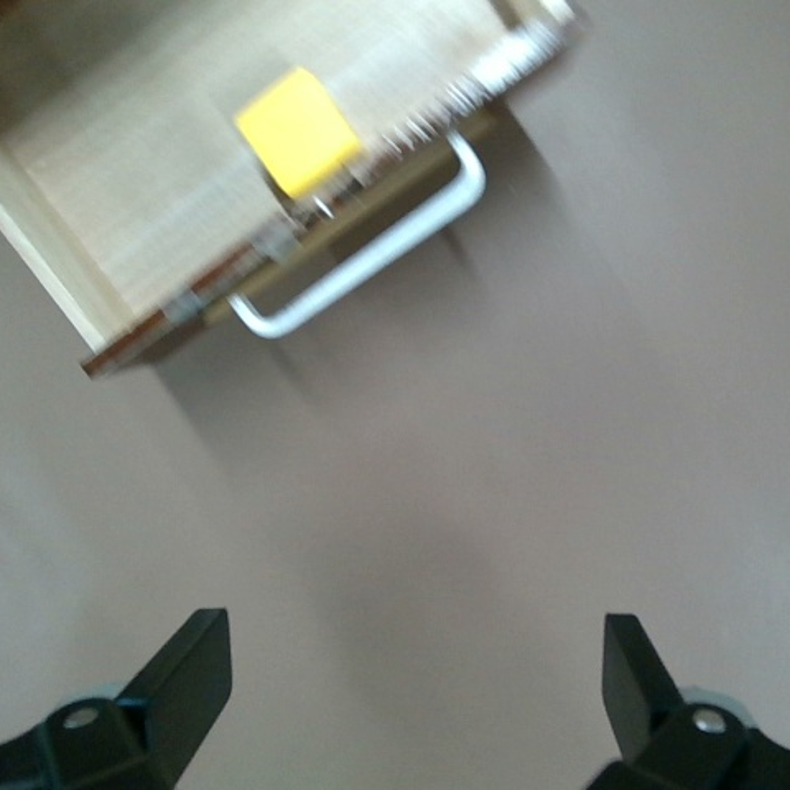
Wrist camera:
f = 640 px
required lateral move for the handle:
right
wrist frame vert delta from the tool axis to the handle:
15.1 cm up
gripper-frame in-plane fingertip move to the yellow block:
7.8 cm to the left, 18.4 cm up
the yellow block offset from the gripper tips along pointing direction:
19.6 cm
